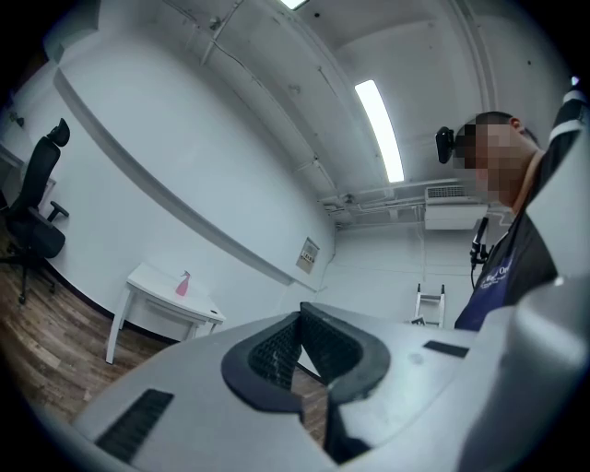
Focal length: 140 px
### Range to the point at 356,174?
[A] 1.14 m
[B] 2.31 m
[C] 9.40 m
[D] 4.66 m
B

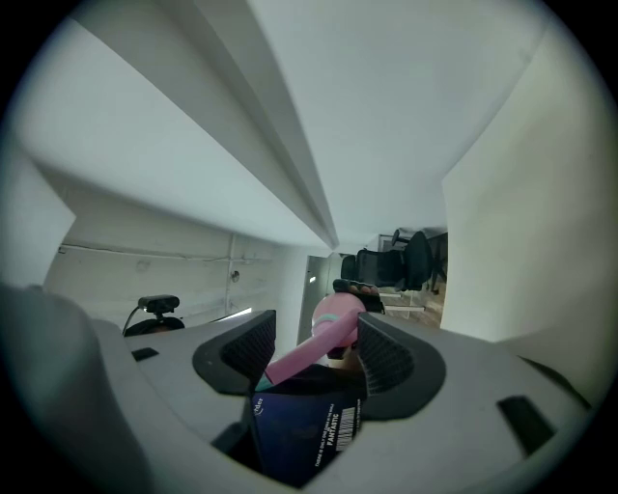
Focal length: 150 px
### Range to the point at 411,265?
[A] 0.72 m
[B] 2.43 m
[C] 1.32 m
C

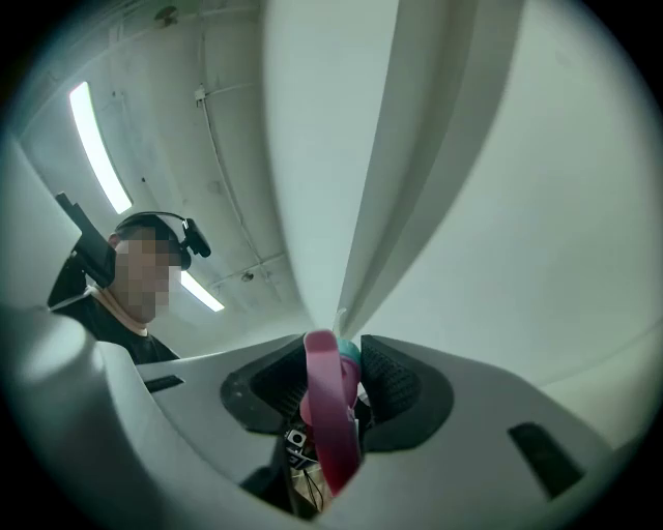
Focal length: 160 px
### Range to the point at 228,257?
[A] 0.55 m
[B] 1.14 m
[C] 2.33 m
C

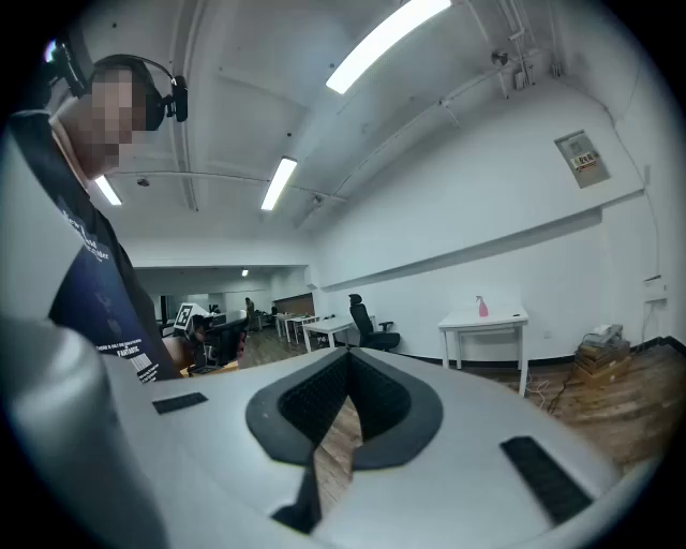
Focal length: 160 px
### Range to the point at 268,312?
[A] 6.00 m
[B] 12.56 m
A

